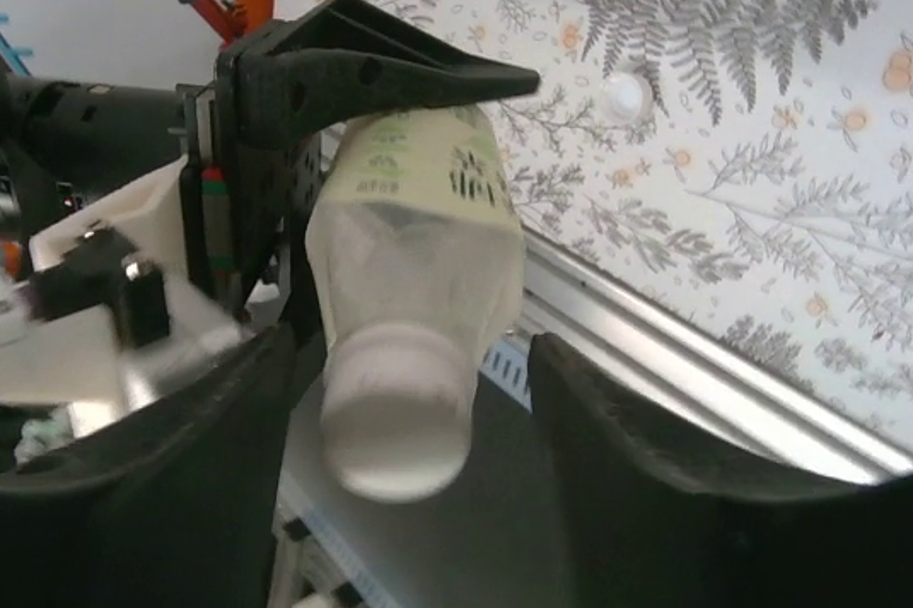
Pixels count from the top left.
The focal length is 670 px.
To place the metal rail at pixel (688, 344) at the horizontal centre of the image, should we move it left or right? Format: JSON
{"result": "left"}
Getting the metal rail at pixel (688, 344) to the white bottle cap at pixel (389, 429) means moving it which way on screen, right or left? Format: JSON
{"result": "left"}
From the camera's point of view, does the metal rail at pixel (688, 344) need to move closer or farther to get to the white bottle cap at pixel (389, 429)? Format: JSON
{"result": "closer"}
